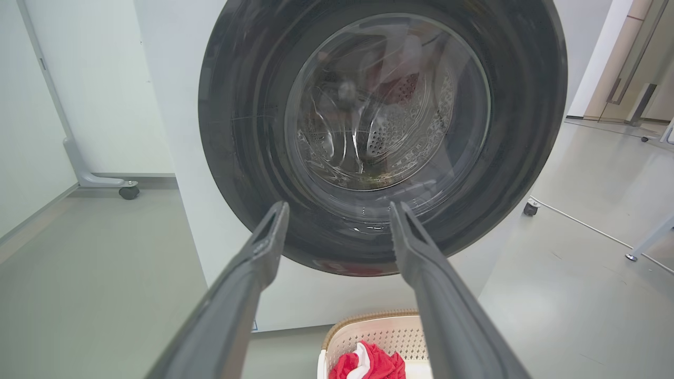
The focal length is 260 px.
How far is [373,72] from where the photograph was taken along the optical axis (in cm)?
35.2

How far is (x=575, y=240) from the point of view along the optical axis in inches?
40.26

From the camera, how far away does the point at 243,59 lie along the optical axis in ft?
0.917

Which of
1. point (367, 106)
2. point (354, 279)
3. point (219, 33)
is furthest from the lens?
point (354, 279)

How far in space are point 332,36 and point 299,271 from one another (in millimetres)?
394

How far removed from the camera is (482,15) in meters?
0.277

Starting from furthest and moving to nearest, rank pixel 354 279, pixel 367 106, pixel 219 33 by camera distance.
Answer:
1. pixel 354 279
2. pixel 367 106
3. pixel 219 33

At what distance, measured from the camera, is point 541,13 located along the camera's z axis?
0.872ft

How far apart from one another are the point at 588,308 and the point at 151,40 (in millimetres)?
1177

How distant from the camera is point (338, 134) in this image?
40.4cm

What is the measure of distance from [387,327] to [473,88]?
17.48 inches

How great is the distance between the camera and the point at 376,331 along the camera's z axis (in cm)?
50.5

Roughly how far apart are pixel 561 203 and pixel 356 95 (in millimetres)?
1427

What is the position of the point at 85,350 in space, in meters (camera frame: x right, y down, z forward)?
(-0.557, 0.326, 0.527)

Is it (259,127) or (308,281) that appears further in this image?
(308,281)

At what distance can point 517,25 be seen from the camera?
10.99 inches

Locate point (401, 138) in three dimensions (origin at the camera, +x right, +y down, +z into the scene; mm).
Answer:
(103, -104, 425)

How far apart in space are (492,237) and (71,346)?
0.933m

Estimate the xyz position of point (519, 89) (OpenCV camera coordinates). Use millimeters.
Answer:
(237, -147, 331)

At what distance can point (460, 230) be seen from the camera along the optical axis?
443 millimetres

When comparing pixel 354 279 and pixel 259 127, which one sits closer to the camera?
pixel 259 127

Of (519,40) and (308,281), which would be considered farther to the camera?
(308,281)

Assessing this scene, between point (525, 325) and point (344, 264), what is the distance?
1.896 feet
